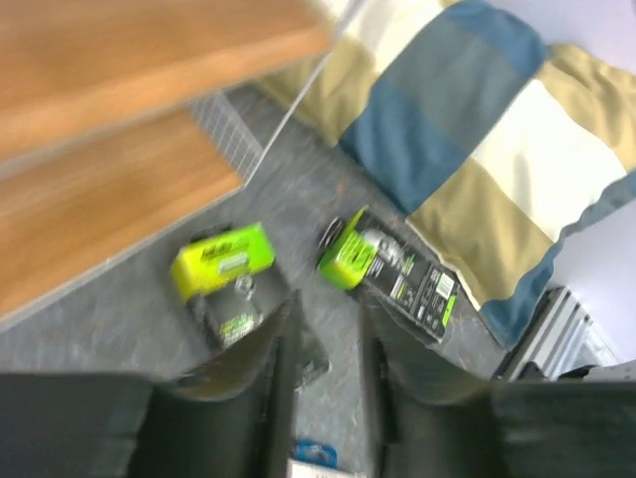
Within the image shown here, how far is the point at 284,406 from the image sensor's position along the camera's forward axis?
0.101m

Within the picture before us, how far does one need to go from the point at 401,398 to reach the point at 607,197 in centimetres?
67.5

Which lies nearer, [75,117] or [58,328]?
[75,117]

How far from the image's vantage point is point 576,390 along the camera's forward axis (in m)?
0.032

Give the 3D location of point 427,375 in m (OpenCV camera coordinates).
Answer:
(0.019, 0.024, 0.074)

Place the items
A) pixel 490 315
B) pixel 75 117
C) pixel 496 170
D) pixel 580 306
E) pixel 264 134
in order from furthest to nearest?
pixel 580 306
pixel 490 315
pixel 264 134
pixel 496 170
pixel 75 117

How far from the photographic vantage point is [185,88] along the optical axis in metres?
0.269

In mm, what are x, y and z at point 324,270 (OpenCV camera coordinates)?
(9, 41, 549)

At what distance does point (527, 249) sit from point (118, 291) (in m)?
0.528

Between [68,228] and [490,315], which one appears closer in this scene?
[68,228]

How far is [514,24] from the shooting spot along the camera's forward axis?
0.606 m

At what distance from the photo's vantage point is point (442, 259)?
67.0cm

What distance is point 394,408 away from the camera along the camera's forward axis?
2.59 inches

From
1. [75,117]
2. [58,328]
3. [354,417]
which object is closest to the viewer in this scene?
[75,117]

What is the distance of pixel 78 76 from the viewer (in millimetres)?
239

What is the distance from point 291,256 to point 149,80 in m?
0.323

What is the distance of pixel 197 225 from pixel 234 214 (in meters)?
0.051

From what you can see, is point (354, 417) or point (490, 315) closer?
point (354, 417)

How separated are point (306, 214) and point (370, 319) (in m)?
0.480

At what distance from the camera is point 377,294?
20.63 inches

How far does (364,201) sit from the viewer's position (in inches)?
25.45

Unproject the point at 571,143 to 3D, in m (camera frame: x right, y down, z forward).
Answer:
(0.344, -0.130, 0.558)

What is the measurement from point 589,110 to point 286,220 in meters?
0.440
